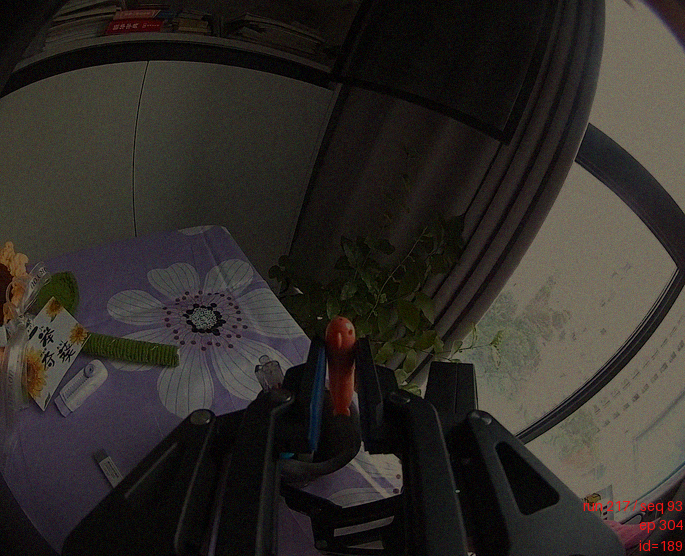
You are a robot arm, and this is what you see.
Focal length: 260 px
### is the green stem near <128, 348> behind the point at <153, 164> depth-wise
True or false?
False

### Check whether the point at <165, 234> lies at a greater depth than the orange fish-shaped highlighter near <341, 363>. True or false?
True

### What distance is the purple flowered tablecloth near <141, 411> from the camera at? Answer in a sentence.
The depth of the purple flowered tablecloth near <141, 411> is 17.0 centimetres.

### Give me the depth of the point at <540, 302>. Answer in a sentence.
The point at <540, 302> appears at a camera distance of 72.5 centimetres.

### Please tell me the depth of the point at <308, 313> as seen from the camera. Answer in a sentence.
Measured from the camera, the point at <308, 313> is 63.3 centimetres away.

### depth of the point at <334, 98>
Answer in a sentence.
The camera sees the point at <334, 98> at a depth of 63.9 centimetres.

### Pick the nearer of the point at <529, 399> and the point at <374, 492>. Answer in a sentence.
Out of the point at <529, 399> and the point at <374, 492>, closest to the camera is the point at <374, 492>.

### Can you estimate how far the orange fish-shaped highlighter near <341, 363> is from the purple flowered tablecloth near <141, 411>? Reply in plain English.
Straight-line distance, the purple flowered tablecloth near <141, 411> to the orange fish-shaped highlighter near <341, 363>: 21.6 centimetres.

